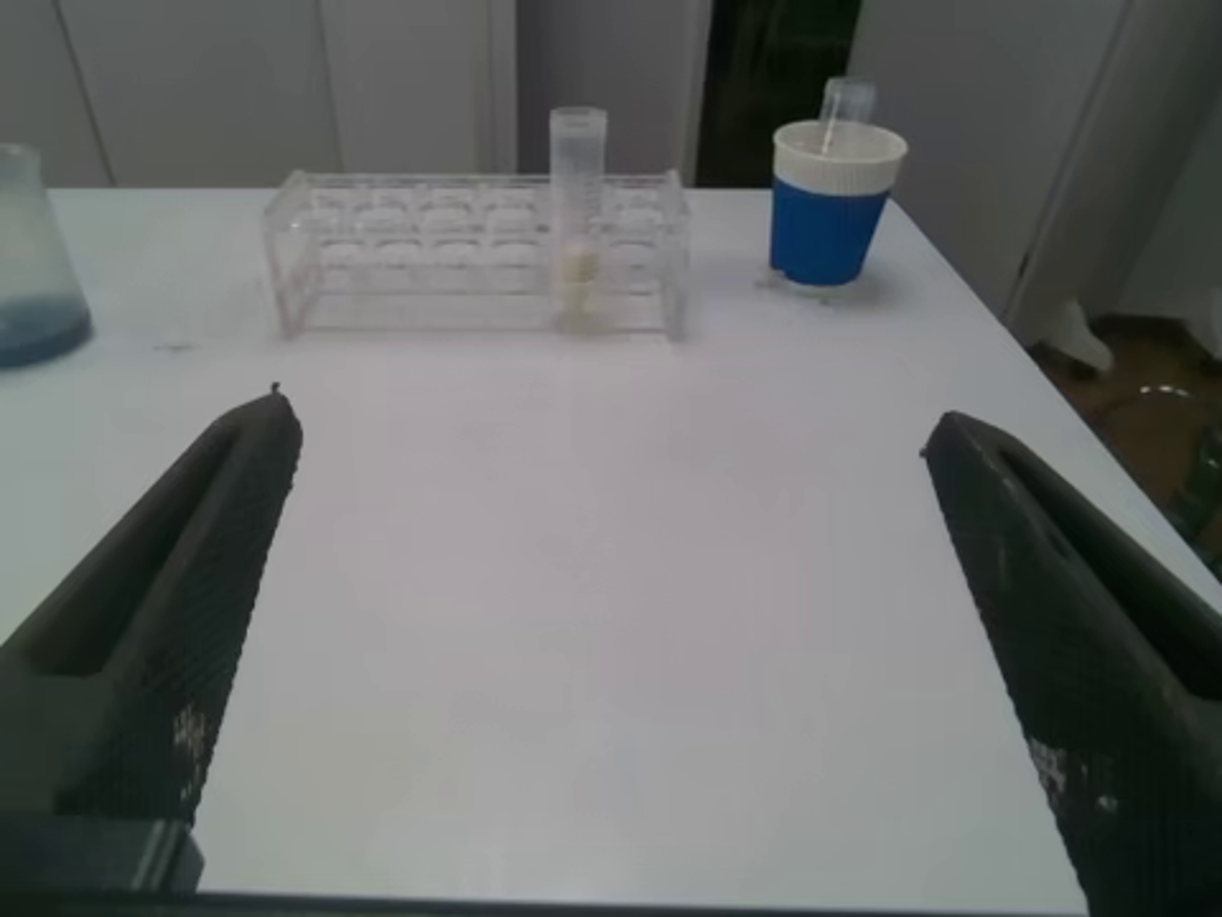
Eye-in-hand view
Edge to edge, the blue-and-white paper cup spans 6.2 centimeters.
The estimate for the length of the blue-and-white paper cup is 9.8 centimeters.
